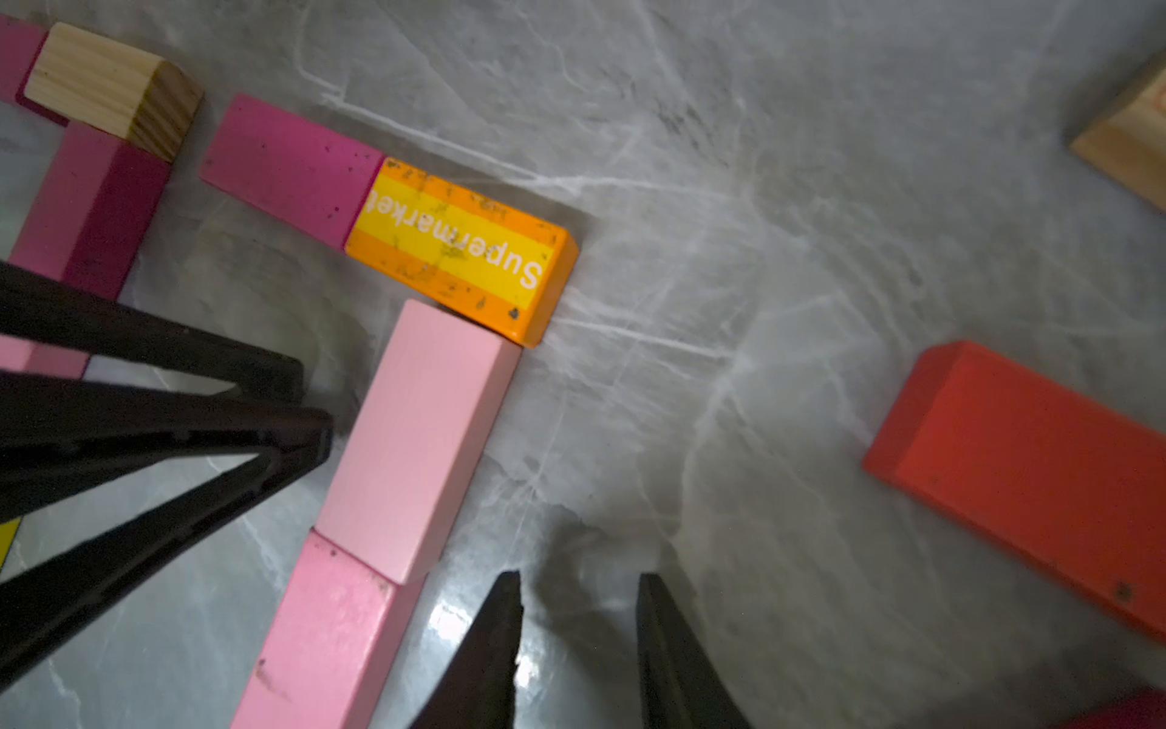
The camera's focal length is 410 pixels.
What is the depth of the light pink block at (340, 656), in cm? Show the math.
Physical size ≈ 3.1 cm
Endpoints: (271, 628), (387, 675)
Size in pixels = √((387 - 271)² + (675 - 628)²) = 125 px
Distance = focal length · physical size / size in pixels = 410 · 3.1 / 125 = 10.2 cm
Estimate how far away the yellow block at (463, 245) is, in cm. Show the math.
Physical size ≈ 2.7 cm
Endpoints: (439, 300), (485, 197)
Size in pixels = √((485 - 439)² + (300 - 197)²) = 113 px
Distance = focal length · physical size / size in pixels = 410 · 2.7 / 113 = 9.8 cm
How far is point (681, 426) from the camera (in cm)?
10.3
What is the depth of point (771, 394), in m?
0.099
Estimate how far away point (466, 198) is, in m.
0.106
